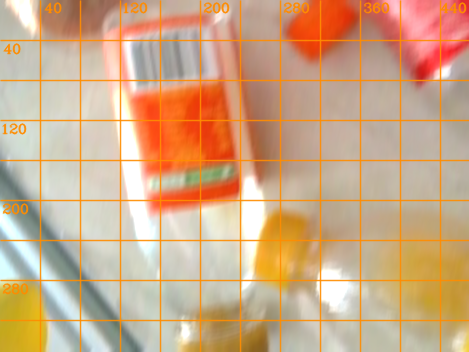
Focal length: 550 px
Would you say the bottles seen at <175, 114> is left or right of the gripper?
Left for the bottles seen at <175, 114>.

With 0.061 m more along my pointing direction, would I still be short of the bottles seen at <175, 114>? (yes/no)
Yes.

